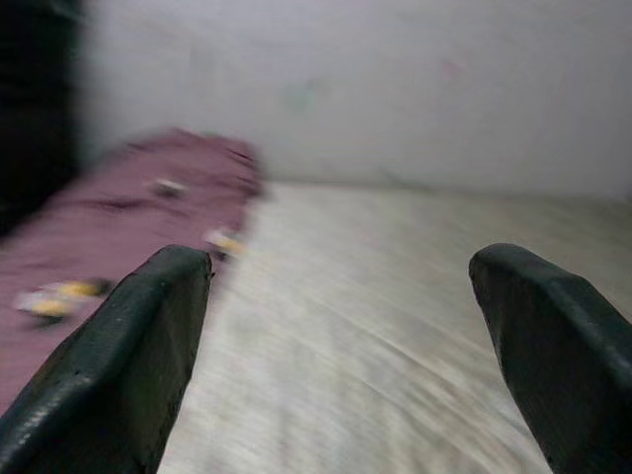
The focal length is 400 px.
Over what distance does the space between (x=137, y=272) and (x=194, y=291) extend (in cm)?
1.4

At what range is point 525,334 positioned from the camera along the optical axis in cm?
8.1

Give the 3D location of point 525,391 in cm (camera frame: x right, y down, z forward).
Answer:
(4.3, 3.2, 8.2)

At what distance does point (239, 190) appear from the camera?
3.485 feet

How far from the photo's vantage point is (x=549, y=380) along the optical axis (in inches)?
2.89

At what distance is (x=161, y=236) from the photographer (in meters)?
0.849

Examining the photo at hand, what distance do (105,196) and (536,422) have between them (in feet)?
3.377

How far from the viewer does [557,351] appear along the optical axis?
71 millimetres

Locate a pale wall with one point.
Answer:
[395,88]

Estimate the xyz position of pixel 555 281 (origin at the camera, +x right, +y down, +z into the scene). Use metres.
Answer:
(0.045, 0.009, 0.075)

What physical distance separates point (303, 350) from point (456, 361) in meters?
0.232

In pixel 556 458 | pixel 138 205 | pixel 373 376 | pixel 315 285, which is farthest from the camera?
pixel 138 205

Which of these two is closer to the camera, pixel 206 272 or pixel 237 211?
pixel 206 272

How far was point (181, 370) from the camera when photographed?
0.084 meters

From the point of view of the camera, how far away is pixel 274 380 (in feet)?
1.811

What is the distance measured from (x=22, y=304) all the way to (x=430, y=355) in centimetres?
64.6

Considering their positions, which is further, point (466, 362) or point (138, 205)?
point (138, 205)

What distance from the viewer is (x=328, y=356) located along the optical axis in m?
0.599
